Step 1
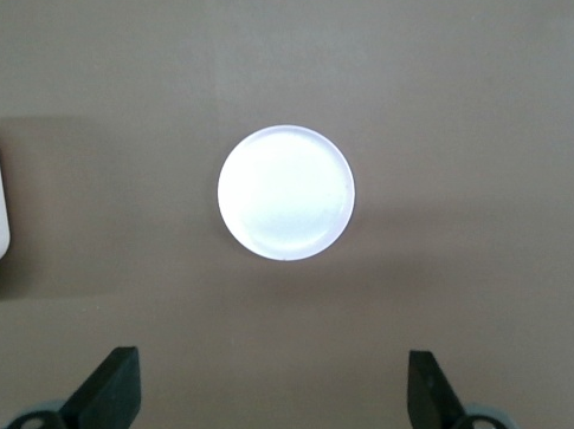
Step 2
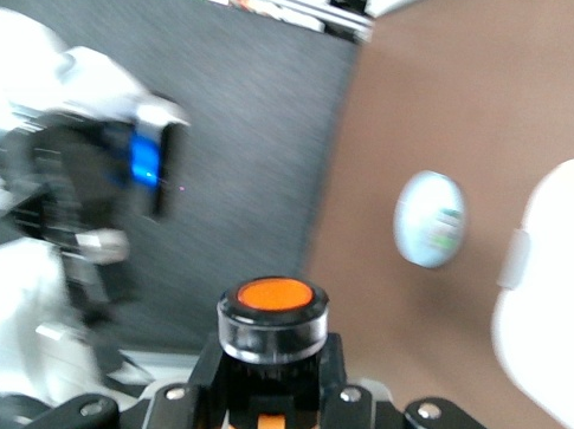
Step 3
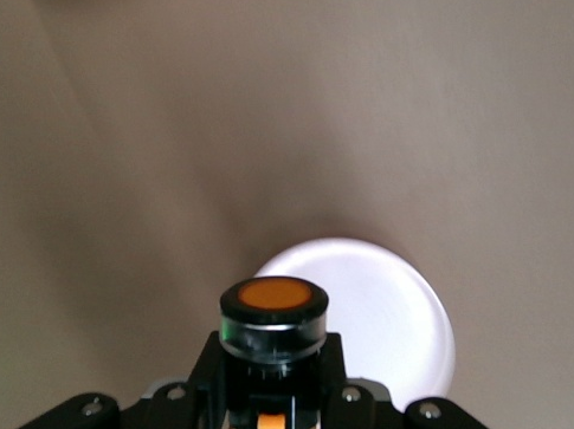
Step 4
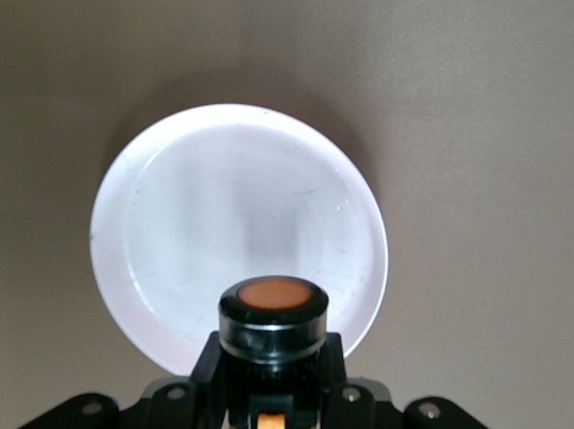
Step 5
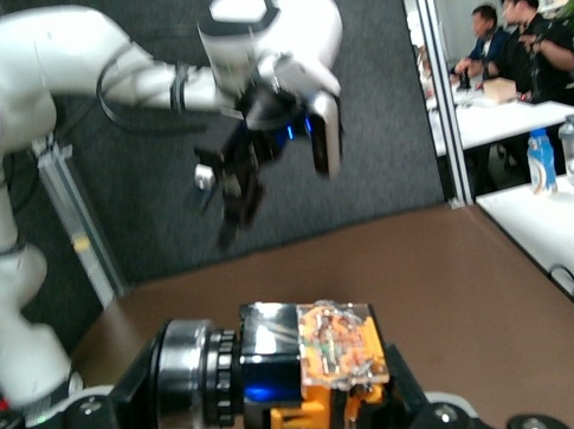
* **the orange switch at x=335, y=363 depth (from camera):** 5.0 in
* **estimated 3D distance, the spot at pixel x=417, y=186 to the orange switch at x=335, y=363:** 55.1 in
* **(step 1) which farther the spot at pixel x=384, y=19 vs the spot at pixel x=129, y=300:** the spot at pixel x=129, y=300
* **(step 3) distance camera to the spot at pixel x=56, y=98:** 16.8 in
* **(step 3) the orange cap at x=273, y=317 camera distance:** 5.5 in
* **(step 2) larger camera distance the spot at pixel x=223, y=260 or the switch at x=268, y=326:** the spot at pixel x=223, y=260
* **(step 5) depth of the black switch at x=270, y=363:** 4.9 in
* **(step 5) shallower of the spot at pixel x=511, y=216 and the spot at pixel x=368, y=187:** the spot at pixel x=511, y=216
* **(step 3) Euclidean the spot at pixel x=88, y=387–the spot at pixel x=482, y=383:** 14.9 in
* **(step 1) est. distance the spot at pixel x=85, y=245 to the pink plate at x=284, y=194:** 11.6 in
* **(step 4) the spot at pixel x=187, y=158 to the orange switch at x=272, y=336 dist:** 6.9 in
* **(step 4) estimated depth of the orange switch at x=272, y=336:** 5.3 in
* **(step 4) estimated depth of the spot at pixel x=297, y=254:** 11.6 in
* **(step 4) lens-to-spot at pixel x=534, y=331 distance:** 11.3 in
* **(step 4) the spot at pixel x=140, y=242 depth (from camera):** 12.0 in
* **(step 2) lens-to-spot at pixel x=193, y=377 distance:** 5.2 in
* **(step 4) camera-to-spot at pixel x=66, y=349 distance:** 13.4 in
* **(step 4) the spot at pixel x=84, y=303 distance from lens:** 12.9 in
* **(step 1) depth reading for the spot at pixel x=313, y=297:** 26.3 in
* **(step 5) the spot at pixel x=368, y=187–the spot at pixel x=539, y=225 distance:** 20.3 in
